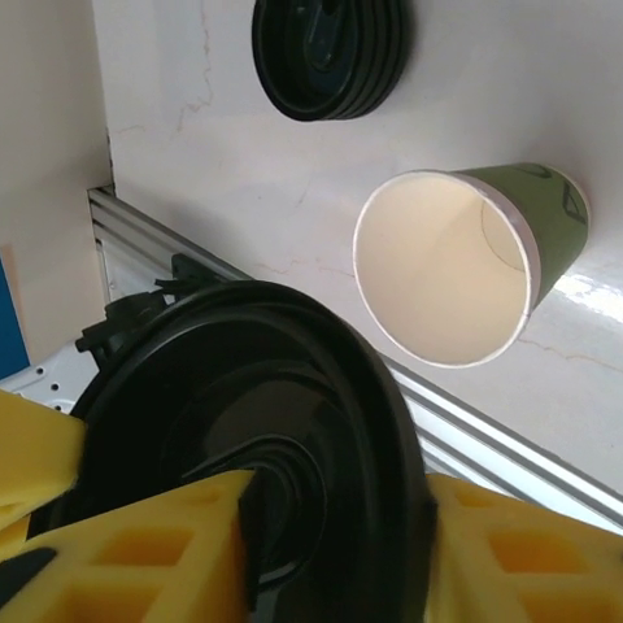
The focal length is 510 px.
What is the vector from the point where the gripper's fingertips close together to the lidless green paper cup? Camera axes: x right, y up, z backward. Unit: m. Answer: (0.074, 0.068, -0.200)
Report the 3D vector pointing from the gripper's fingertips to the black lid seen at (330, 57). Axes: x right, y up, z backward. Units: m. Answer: (-0.001, 0.183, -0.205)
